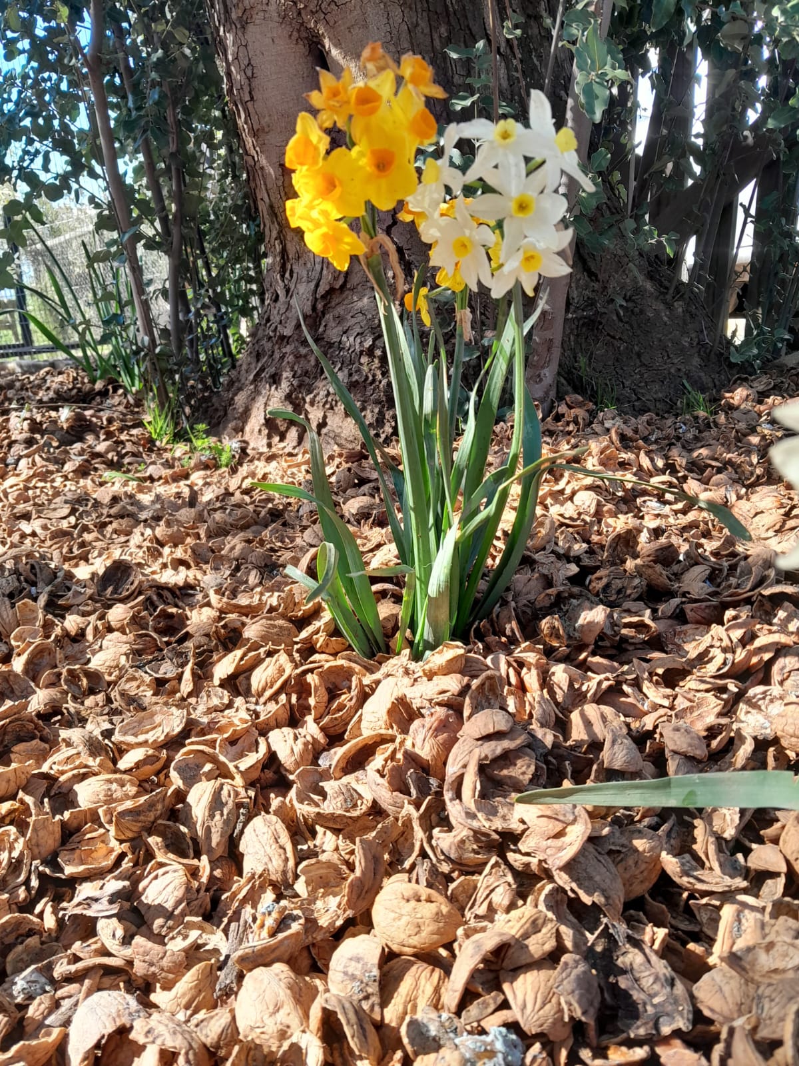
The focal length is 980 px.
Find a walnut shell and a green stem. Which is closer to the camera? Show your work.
Walnut shell: pixel (413, 918), depth ≈ 45.5 cm
Green stem: pixel (409, 447), depth ≈ 56.6 cm
Depths: 45.5 < 56.6
Closer: walnut shell
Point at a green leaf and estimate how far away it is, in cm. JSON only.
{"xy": [367, 440], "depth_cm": 63.4}
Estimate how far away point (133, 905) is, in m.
0.509
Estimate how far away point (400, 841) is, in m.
0.505
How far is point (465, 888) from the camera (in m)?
0.474
